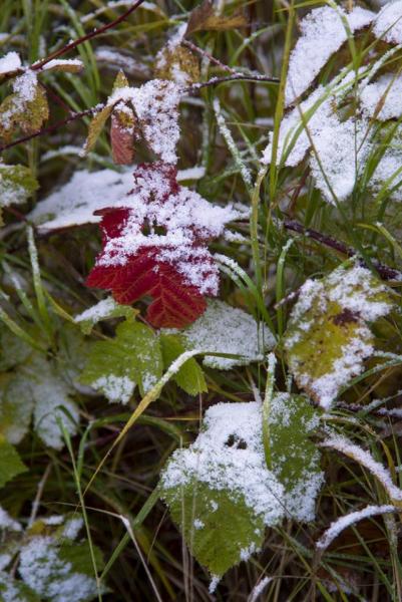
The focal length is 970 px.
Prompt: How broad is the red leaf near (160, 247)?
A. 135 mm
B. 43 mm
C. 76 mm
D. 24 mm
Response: C

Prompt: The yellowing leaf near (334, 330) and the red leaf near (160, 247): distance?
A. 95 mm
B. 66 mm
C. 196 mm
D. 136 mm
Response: A

